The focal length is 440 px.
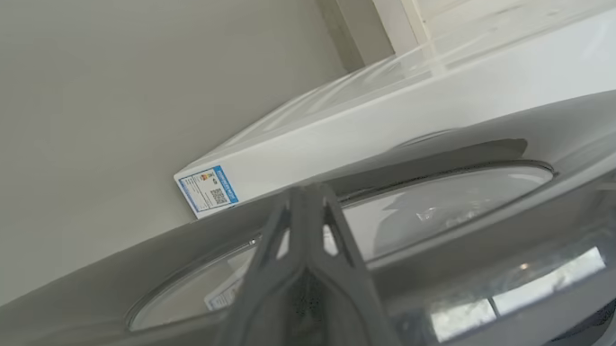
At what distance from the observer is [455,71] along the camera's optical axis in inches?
17.55

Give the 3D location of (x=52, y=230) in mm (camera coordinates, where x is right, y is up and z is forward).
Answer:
(-327, -73, 579)

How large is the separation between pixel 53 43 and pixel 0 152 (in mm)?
170

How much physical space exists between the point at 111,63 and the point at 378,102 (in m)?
0.431

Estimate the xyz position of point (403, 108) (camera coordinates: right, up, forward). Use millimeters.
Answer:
(107, 72, 486)

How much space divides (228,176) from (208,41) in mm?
304

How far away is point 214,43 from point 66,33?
27.5cm

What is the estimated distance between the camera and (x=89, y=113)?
63.3 cm

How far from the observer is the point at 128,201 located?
66.5cm

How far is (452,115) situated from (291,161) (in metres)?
0.225

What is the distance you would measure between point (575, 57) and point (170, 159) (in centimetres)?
59.1

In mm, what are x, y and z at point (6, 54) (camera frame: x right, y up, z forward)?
(-389, 152, 554)

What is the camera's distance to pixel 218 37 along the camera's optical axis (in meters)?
0.847

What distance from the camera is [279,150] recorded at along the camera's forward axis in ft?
1.960

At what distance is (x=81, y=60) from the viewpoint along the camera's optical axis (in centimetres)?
63.1

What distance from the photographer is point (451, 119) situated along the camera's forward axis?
46.6 centimetres

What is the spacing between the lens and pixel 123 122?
67.5 cm

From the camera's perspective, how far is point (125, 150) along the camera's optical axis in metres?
0.673
